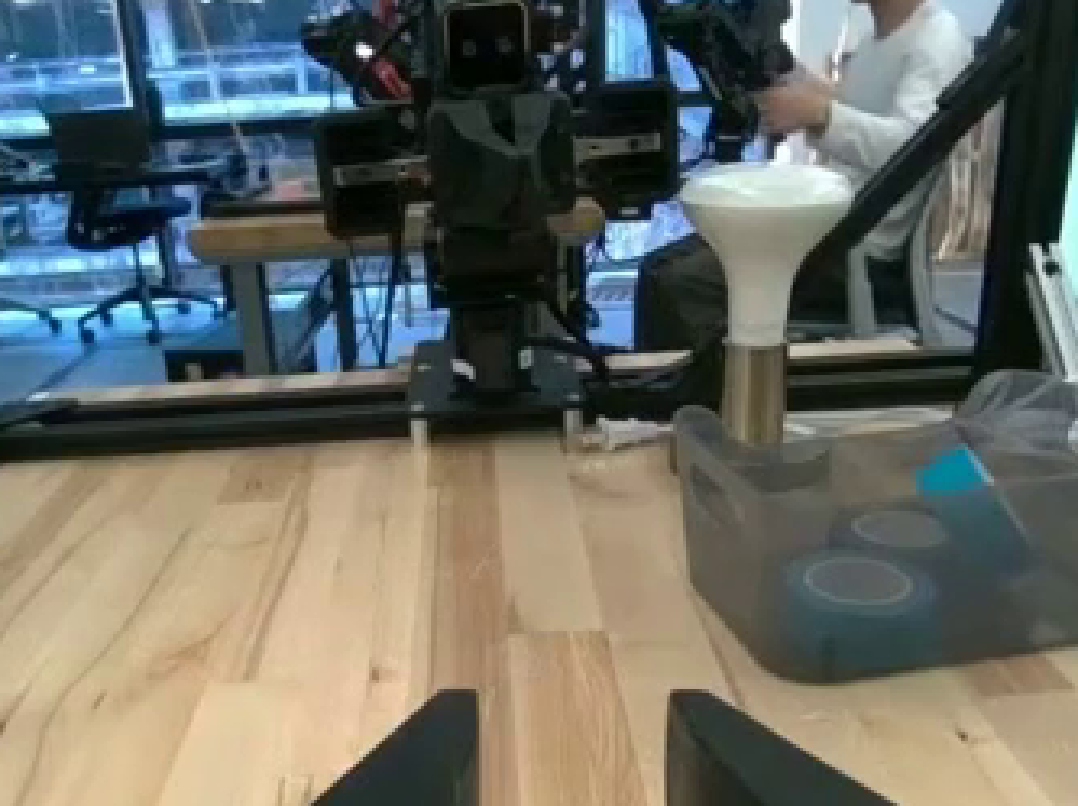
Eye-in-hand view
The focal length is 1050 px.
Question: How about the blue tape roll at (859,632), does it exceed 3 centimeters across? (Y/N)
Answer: Y.

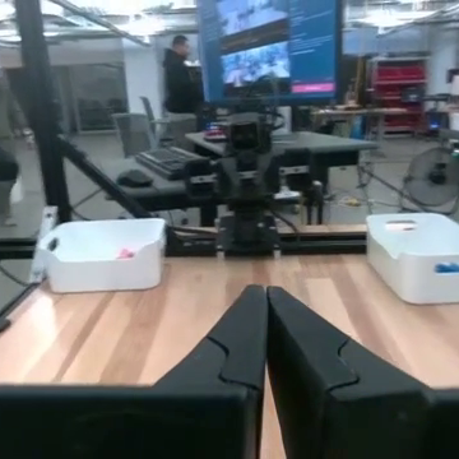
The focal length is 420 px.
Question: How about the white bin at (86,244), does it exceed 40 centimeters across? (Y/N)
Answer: N.

